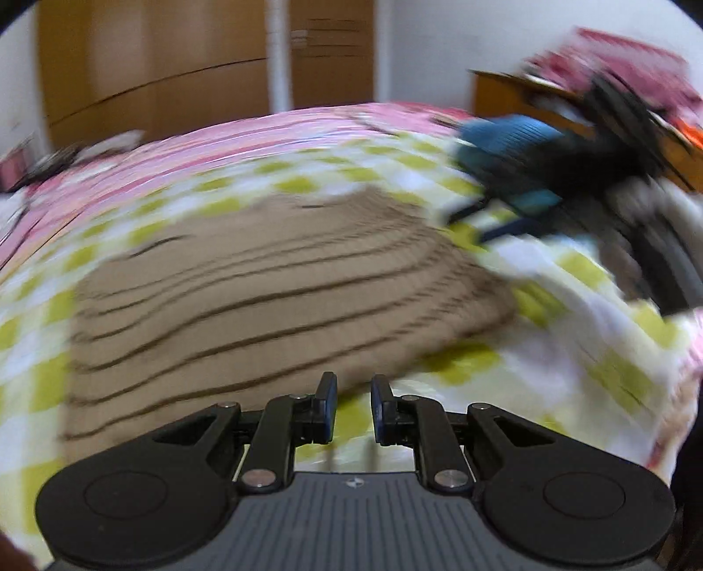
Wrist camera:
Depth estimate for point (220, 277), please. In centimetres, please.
About 28.0 centimetres.
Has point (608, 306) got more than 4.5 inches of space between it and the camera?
Yes
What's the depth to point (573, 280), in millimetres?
Roughly 299 millimetres.
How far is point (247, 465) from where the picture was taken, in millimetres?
The depth is 62 millimetres.
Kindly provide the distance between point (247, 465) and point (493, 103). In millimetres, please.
They're about 1844 millimetres apart.
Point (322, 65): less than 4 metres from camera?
Yes
